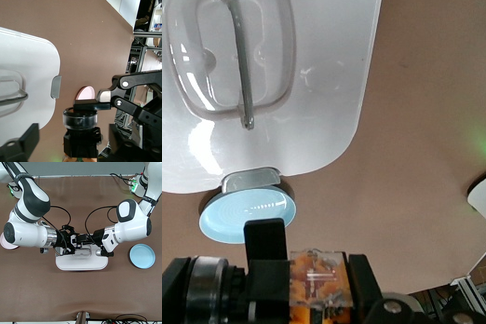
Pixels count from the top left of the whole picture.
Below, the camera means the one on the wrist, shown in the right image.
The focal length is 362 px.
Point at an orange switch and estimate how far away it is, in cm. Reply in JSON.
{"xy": [314, 287], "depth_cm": 13.7}
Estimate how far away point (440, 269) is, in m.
1.18
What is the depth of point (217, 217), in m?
0.67
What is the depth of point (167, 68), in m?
0.28
